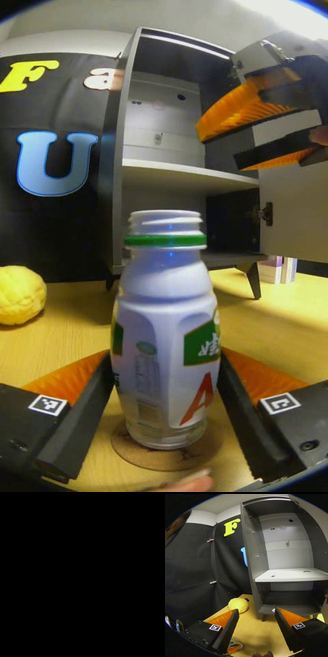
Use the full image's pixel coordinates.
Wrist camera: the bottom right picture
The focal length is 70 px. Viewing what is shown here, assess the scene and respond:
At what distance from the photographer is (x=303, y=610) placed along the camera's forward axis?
0.775 feet

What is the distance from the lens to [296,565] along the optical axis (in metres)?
0.418

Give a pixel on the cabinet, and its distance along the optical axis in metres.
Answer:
(289, 574), 0.289 metres

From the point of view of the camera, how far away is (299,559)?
0.394 meters

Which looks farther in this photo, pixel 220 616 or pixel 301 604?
pixel 301 604

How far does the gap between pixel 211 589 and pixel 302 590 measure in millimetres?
1047

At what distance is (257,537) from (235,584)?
27.20 inches

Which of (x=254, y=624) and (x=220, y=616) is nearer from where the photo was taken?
(x=220, y=616)

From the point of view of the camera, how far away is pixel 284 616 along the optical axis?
0.090m

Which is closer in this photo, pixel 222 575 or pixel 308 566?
pixel 308 566

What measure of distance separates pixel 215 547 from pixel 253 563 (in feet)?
2.894

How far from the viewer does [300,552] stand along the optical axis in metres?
0.379

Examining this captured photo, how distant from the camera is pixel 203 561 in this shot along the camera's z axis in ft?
2.788

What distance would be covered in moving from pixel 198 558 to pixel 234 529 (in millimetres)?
632

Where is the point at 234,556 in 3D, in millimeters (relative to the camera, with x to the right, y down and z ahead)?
(-145, -252, 835)

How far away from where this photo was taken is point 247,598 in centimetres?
77.0

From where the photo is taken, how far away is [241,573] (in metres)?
0.836

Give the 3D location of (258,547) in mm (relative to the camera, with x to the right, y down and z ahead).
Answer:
(69, -184, 390)
